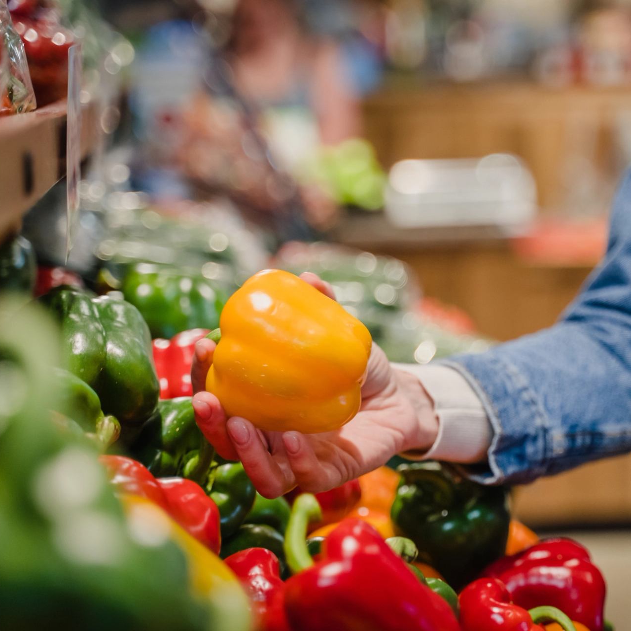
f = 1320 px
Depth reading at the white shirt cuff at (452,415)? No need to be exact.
839 mm
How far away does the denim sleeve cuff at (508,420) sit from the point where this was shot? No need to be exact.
861 mm
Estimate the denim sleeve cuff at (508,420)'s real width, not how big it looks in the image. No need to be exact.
89 mm
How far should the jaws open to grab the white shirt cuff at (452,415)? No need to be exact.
69 mm
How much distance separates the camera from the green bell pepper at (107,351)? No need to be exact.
761 mm
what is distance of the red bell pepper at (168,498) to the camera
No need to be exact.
687 mm
